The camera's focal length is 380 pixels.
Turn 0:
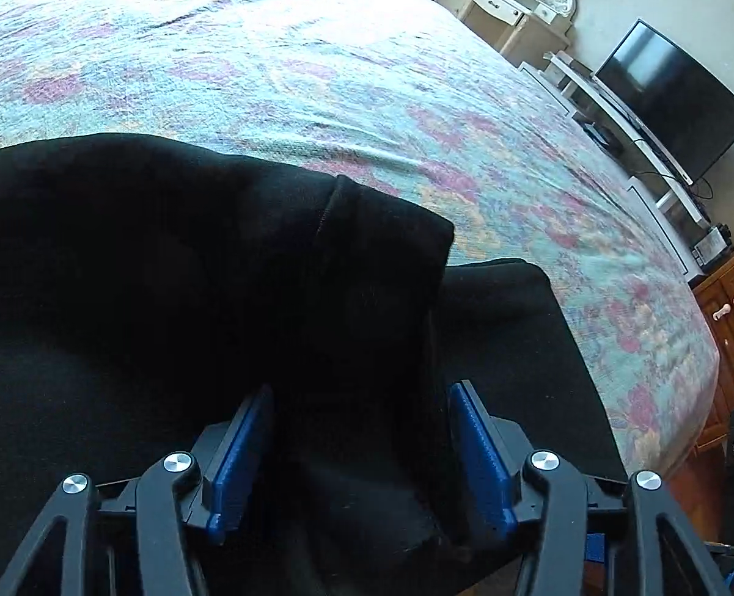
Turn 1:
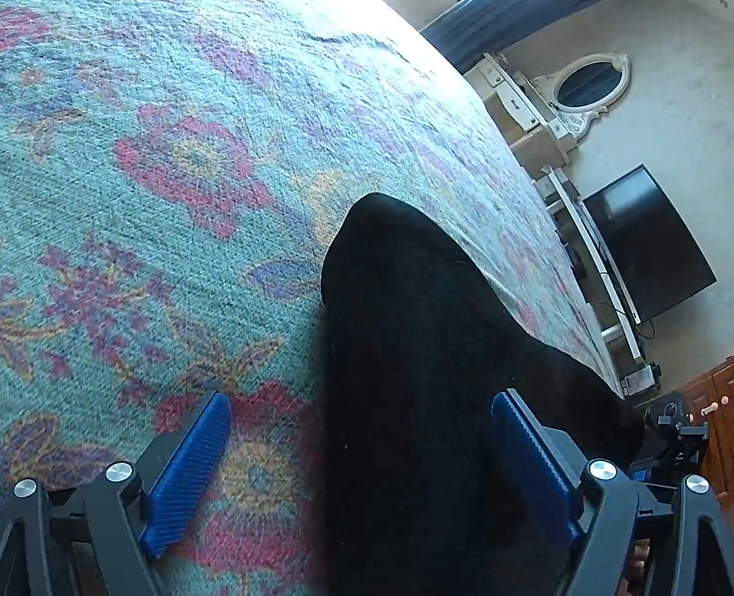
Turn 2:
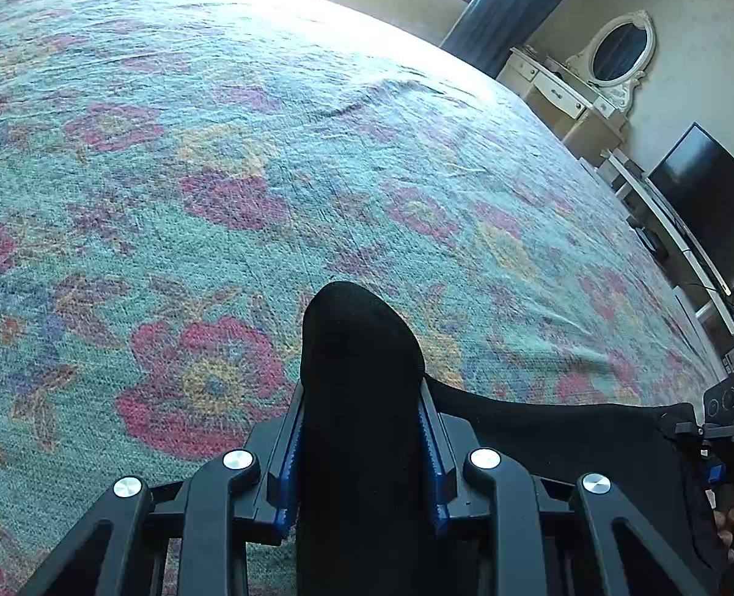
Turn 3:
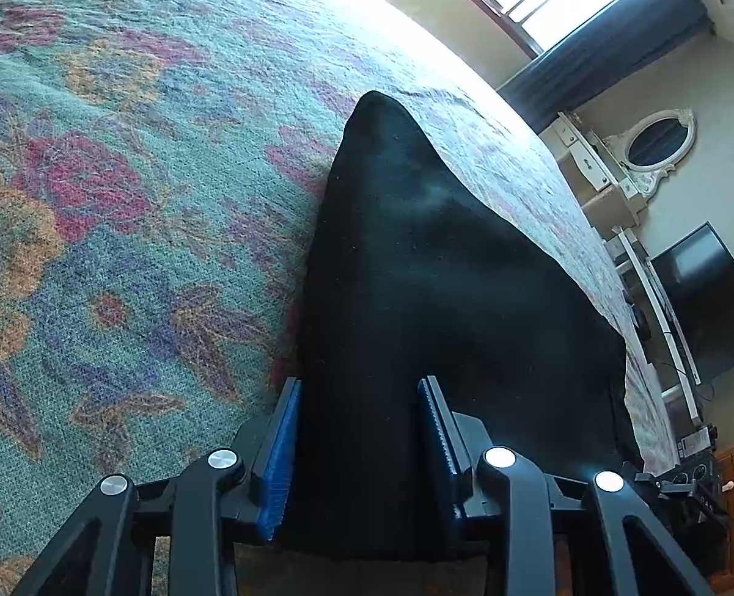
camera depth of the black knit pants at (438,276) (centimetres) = 17
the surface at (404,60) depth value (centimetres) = 58
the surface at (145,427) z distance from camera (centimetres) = 10
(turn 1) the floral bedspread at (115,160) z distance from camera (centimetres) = 11
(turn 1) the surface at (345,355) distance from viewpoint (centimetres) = 14
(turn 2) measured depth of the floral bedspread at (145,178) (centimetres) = 19
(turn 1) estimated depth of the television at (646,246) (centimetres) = 156
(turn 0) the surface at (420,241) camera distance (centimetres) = 12
